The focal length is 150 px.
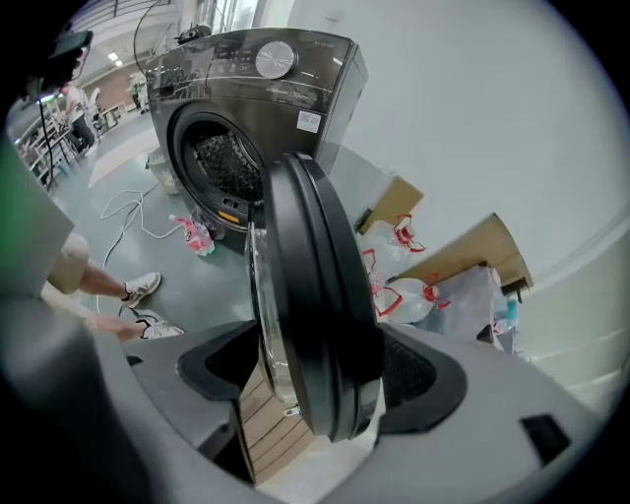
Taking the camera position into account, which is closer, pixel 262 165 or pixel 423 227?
pixel 262 165

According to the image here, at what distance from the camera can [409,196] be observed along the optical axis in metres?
0.776

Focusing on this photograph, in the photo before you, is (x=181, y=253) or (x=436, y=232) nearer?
(x=181, y=253)

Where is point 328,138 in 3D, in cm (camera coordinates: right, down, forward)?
(2.5, -24.7, 28.4)

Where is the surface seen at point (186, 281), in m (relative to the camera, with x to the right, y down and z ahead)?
(-0.704, 0.172, 0.638)

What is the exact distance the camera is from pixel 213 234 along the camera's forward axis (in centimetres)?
71.7

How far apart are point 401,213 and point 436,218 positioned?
8.84 inches

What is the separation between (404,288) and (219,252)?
1.039 meters

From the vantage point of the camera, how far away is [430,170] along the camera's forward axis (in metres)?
0.631

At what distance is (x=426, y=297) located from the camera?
0.626m

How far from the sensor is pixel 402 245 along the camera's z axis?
2.014 ft

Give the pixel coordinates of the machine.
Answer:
[247,89]

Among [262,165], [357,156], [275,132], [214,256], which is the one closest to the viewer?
[275,132]

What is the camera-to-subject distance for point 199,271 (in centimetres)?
68.2

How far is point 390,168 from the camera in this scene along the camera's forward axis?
2.499 feet

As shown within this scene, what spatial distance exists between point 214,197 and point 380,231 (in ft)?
2.506

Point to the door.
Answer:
[316,294]

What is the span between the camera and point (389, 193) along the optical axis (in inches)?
33.41

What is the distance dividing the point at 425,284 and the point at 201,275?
121.1cm
